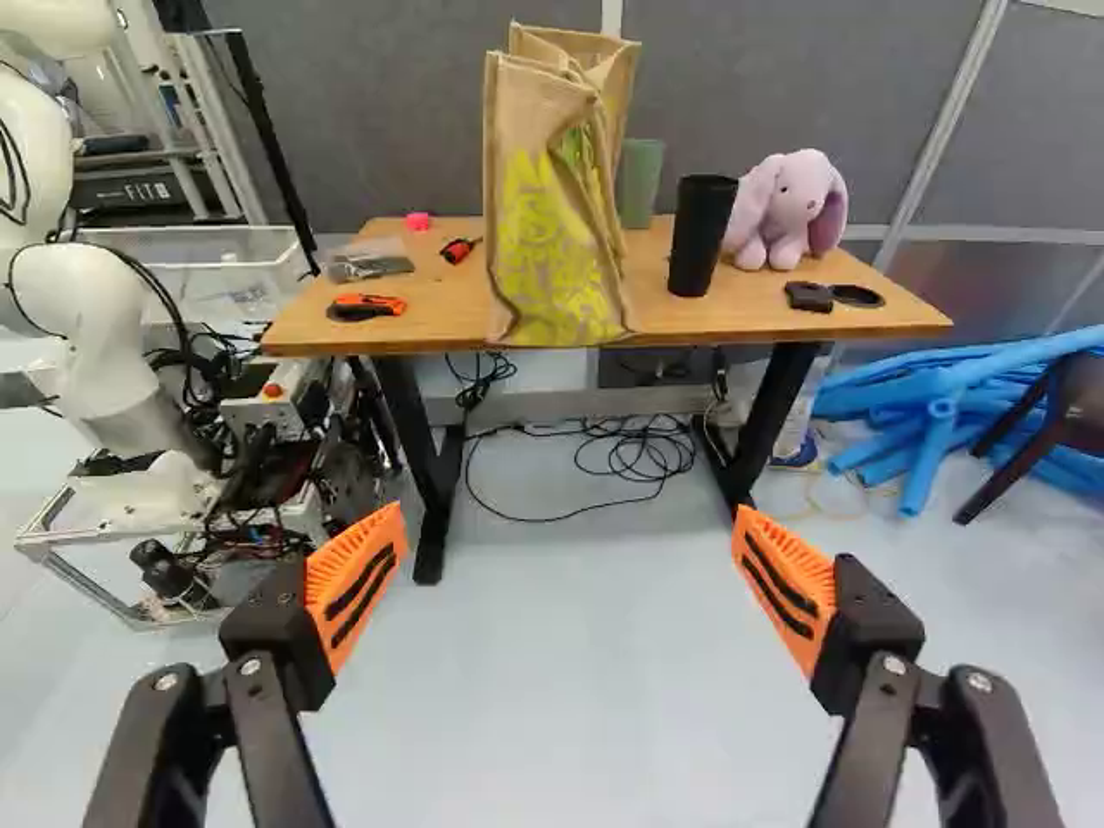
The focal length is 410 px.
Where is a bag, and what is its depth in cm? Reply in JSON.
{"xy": [549, 128], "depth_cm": 41.5}
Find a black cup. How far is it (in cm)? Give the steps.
Pixel: (708, 197)
Opposite edges: (674, 232), (721, 237)
Size in the image = √((721 - 674)² + (237 - 232)²) = 47 px
Physical size ≈ 6.8 cm
Distance from the camera = focal length × physical size / size in the image = 410 × 6.8 / 47 = 59.3 cm
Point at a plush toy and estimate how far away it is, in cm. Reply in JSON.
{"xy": [787, 216], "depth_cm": 71.2}
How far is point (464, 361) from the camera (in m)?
1.344
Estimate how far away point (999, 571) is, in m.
1.048
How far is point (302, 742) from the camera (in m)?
0.091
